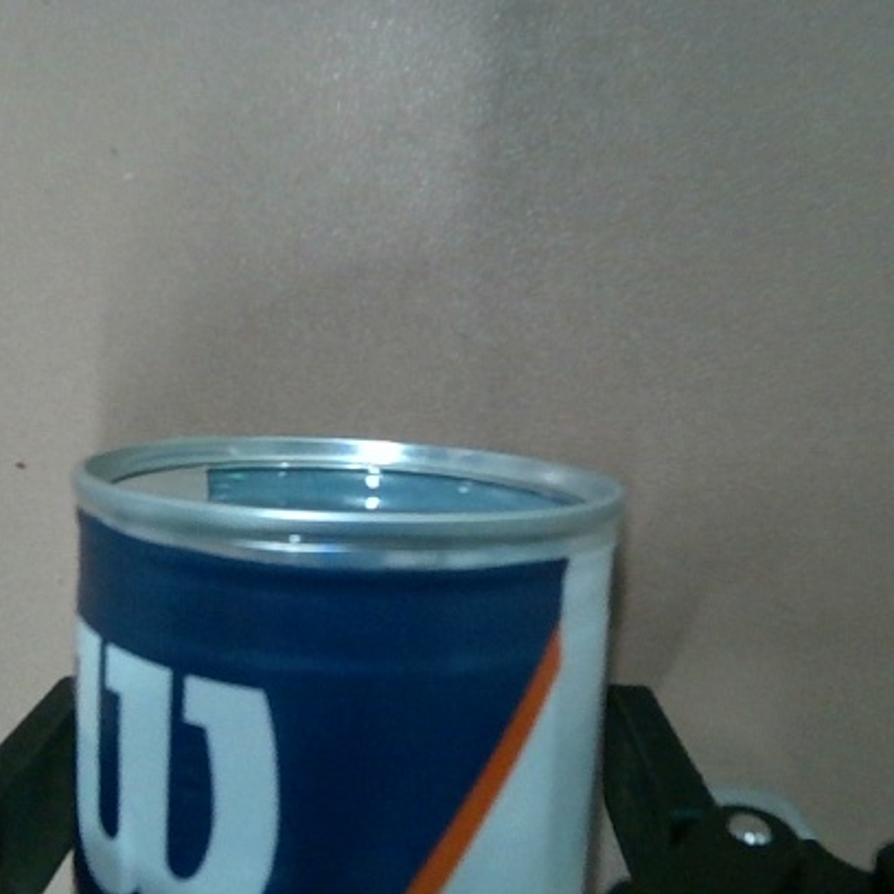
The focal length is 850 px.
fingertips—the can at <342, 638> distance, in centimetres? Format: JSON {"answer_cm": 8.4}
